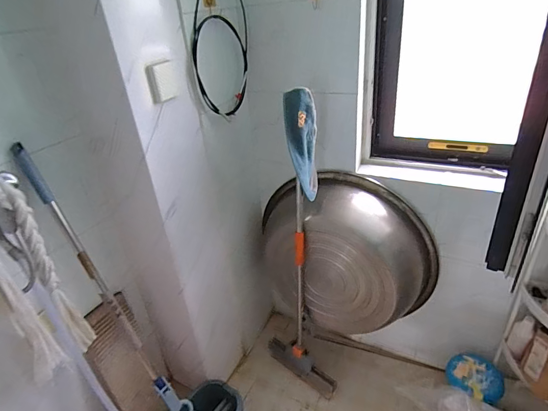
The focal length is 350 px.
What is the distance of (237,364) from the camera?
1.79 meters

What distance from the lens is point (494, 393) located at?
1420 mm

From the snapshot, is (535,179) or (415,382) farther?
(415,382)

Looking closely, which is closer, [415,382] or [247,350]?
[415,382]

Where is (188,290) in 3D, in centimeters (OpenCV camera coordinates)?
(-33.4, 33.3, 138.4)

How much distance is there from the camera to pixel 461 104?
1.30 meters

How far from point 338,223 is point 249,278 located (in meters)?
0.58

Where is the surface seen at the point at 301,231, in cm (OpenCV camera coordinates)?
(10.3, 9.8, 134.5)

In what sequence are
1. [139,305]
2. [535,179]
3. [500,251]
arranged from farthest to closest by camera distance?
[139,305] → [500,251] → [535,179]

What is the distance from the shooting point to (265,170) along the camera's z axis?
1596 millimetres

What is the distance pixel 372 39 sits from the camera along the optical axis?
1244 mm

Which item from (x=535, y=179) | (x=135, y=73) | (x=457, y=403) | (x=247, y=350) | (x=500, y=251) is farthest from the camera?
(x=247, y=350)

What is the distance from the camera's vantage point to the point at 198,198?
1296 mm

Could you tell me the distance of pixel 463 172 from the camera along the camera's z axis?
1.36 m

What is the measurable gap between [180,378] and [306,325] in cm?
60.8

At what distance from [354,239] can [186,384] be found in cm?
98.9

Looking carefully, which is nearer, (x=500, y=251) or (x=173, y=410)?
(x=500, y=251)

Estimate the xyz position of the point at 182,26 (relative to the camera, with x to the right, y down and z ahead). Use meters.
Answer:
(-0.281, -0.548, 1.062)

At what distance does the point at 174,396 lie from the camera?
1.32 metres

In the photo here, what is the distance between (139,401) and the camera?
141.9cm

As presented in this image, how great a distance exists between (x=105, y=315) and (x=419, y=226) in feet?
4.08

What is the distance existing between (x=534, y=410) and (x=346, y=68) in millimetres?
1515

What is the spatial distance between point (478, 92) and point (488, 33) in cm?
18.9
